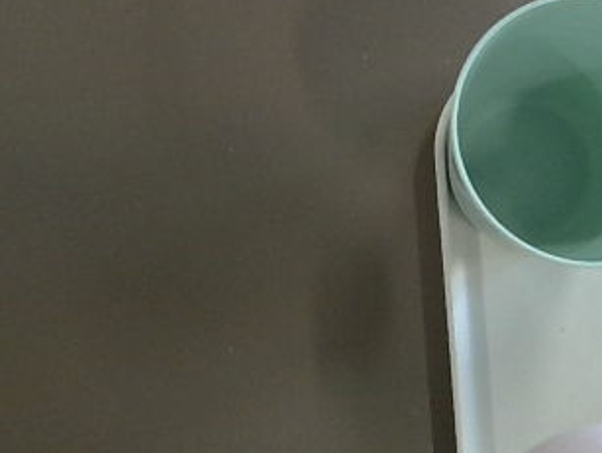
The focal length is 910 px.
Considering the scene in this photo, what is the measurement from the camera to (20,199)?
330 mm

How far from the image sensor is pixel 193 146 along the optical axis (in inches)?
13.00

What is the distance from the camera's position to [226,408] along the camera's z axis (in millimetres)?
323

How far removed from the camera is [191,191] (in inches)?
12.95

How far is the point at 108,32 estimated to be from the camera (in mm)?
334

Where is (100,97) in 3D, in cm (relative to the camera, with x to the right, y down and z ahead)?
(-6.9, -4.5, 33.2)

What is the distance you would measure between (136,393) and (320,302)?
0.07m

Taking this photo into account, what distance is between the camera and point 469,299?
1.054ft

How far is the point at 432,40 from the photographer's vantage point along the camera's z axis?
0.33 metres

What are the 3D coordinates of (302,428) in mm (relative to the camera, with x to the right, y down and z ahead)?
(1, 70, 321)

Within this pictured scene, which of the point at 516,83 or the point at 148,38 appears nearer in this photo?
the point at 516,83

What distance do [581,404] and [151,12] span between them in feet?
0.68

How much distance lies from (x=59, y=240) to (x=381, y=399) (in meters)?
0.12

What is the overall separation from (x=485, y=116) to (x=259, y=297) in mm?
103

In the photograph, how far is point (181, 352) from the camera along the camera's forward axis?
325 millimetres

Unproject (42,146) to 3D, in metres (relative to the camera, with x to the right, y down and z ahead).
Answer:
(-0.089, -0.028, 0.331)

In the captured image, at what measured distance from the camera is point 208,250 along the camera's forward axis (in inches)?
12.88

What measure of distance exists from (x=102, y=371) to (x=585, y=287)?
0.17 m

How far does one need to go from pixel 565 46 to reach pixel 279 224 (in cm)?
11.7
